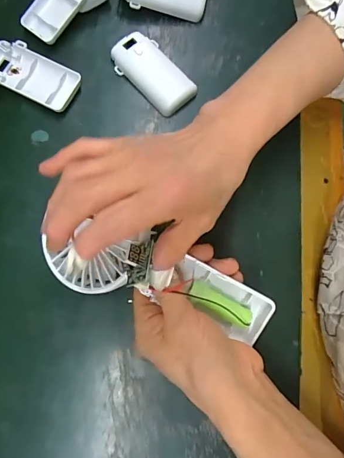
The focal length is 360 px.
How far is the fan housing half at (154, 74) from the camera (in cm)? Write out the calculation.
Edge pixels: (120, 39), (182, 106)
True size ~ 9.2 cm
Apparent size = sqrt((182 - 120)**2 + (106 - 39)**2) = 91 px
Depth = focal length * true size / apparent size = 360 * 9.2 / 91 = 36.4 cm
